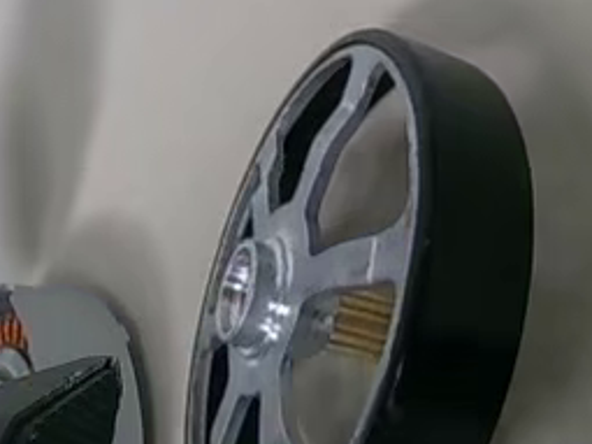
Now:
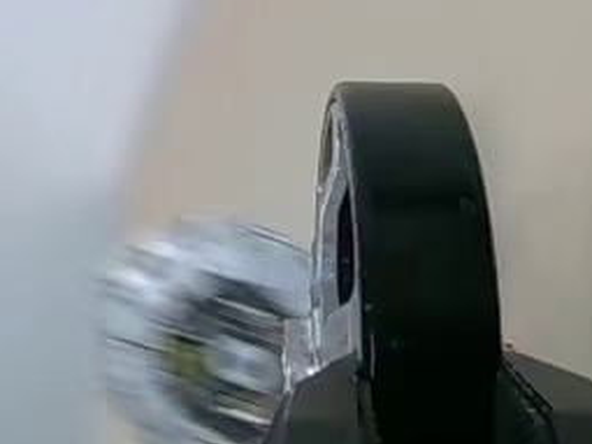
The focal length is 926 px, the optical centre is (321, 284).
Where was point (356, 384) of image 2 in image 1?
on the gripper
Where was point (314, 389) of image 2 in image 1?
on the gripper
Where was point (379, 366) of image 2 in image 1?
on the gripper
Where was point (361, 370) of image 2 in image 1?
on the gripper
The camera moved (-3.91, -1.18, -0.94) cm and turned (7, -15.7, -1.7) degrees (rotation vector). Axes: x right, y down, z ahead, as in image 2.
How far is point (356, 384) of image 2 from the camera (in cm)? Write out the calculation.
In image 1: it moves with the camera, so can't triangulate
Depth by eye: about 8.2 cm
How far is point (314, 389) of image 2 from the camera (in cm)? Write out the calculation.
In image 1: it moves with the camera, so can't triangulate
Depth by eye: about 8.2 cm
